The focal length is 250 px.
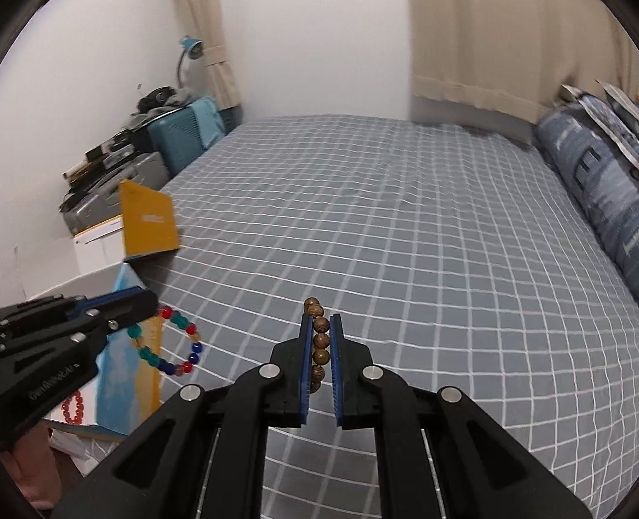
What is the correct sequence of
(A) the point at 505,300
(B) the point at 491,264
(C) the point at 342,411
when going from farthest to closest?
(B) the point at 491,264 > (A) the point at 505,300 > (C) the point at 342,411

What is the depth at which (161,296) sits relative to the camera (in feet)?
1.292

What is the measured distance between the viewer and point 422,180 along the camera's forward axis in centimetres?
64.2

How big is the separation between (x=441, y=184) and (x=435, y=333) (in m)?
0.478

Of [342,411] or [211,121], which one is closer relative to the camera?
[342,411]

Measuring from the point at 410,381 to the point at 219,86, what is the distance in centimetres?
127.9

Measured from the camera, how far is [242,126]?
1.079 metres

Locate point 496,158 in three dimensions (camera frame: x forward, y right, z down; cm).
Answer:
(69.1, 63.1, -36.4)

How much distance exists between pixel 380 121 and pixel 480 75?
47.3 cm

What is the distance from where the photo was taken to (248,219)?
562mm

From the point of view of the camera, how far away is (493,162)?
0.681 metres

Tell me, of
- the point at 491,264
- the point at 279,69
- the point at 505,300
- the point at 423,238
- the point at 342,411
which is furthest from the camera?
the point at 279,69

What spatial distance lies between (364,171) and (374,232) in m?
0.293

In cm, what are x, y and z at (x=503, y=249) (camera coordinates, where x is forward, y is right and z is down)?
(42.3, 37.9, -2.1)

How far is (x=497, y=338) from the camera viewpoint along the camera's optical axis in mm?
280

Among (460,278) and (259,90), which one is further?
(259,90)

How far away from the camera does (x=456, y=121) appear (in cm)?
84.5

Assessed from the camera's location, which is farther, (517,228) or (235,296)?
(517,228)

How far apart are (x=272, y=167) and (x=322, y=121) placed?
382 millimetres

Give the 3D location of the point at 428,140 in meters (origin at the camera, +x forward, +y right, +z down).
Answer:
(0.805, 0.400, -0.444)

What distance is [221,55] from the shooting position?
0.840 meters

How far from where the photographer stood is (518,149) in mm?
715

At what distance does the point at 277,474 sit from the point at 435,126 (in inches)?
45.06
